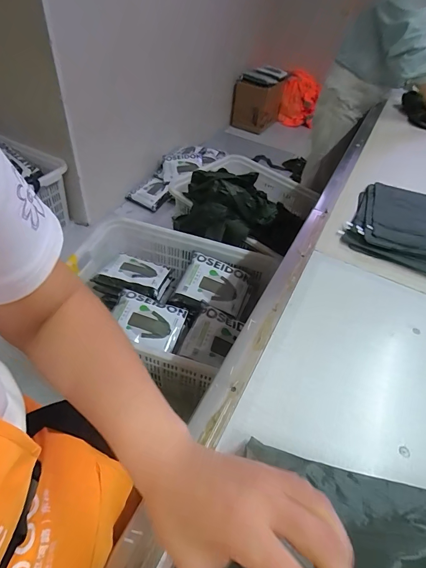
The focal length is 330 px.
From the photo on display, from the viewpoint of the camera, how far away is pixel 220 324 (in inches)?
47.25

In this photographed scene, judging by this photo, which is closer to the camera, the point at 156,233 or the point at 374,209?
the point at 374,209

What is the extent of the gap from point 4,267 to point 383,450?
20.41 inches

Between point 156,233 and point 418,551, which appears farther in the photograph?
point 156,233

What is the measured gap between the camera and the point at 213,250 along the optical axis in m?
1.374

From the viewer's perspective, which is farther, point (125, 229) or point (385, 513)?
point (125, 229)

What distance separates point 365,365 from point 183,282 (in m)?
0.860

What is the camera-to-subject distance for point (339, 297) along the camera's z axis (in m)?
0.673

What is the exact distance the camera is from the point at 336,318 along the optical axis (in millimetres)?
641

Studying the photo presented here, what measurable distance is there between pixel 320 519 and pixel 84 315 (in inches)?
9.36

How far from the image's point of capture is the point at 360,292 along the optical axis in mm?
687

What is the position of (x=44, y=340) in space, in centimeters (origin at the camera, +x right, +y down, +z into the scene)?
(-14.8, 4.9, 29.4)

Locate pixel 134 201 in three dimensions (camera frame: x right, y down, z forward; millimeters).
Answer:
(-494, -518, 2110)

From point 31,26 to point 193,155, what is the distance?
3.746 ft

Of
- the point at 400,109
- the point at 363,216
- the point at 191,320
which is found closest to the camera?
the point at 363,216

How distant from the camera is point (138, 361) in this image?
306mm

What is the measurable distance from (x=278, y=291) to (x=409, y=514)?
40.1cm

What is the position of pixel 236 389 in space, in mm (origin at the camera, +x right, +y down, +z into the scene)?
(36, 161, 514)

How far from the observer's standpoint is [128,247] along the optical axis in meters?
1.458

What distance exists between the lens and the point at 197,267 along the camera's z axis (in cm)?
133.9

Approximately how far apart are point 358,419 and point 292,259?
349mm

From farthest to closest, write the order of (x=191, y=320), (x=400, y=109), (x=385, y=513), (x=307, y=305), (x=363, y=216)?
(x=400, y=109), (x=191, y=320), (x=363, y=216), (x=307, y=305), (x=385, y=513)

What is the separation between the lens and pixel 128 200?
212.4 cm
